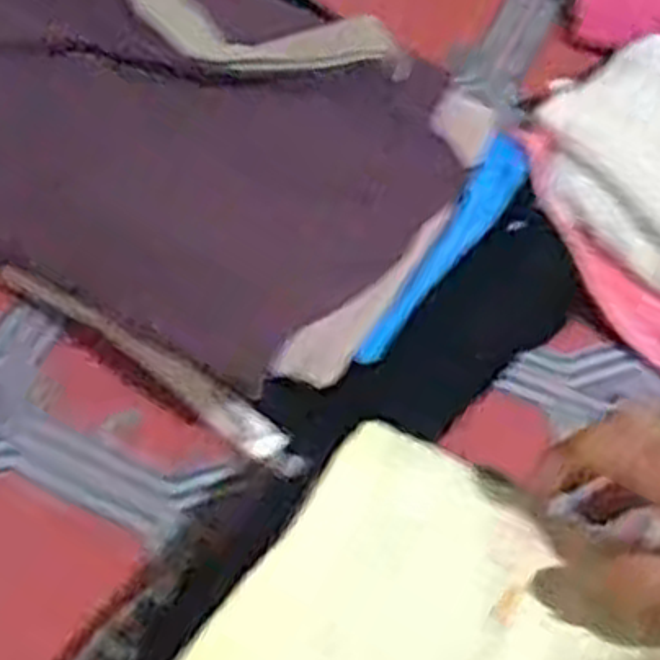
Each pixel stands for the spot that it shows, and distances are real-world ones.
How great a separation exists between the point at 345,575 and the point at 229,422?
0.596 feet

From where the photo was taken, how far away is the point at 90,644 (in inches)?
23.79

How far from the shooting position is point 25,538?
25.49 inches

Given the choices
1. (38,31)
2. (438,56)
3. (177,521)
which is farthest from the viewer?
(438,56)

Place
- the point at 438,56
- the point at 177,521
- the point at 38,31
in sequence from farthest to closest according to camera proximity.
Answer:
1. the point at 438,56
2. the point at 38,31
3. the point at 177,521

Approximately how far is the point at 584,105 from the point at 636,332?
5.50 inches

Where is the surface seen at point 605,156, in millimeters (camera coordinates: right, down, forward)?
(161, -102, 684)

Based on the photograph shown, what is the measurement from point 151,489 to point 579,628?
26.9 centimetres

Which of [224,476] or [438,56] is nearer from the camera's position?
[224,476]

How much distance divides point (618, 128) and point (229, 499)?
313mm

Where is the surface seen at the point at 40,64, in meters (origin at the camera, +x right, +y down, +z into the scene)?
(-0.177, -0.162, 0.718)

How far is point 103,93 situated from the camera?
711mm

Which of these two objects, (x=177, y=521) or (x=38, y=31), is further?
(x=38, y=31)

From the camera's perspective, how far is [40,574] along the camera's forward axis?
2.093 feet

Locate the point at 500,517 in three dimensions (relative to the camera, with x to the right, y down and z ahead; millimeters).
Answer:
(74, 80, 511)

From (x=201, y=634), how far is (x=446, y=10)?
1.681 ft

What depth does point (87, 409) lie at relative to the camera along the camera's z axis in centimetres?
68.2

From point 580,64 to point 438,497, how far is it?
415 millimetres

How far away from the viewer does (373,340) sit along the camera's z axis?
0.629m

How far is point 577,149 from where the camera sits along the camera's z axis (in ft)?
2.240

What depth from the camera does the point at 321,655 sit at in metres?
0.476

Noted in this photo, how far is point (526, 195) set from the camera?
0.690 m
